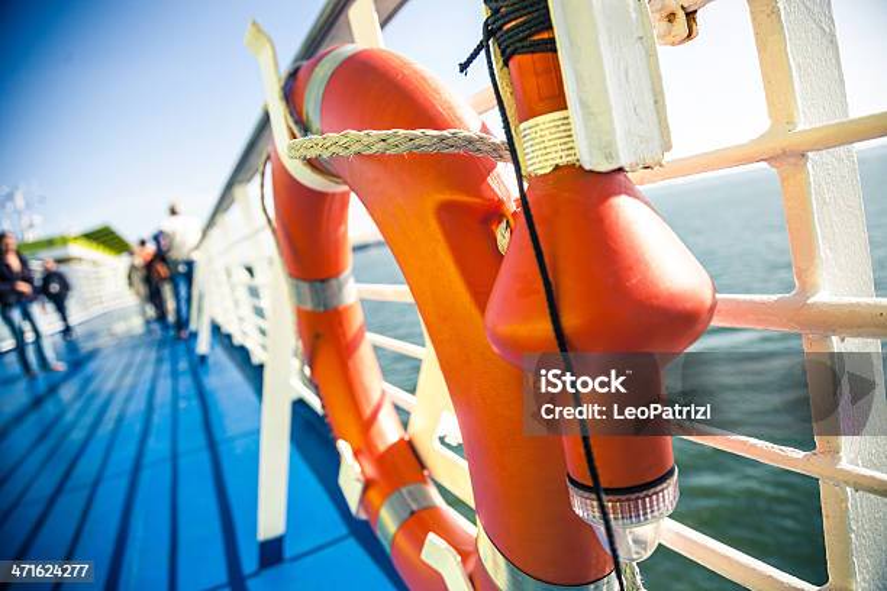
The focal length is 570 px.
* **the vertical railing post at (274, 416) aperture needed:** 0.08 metres.
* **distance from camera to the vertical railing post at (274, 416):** 1.82 metres.
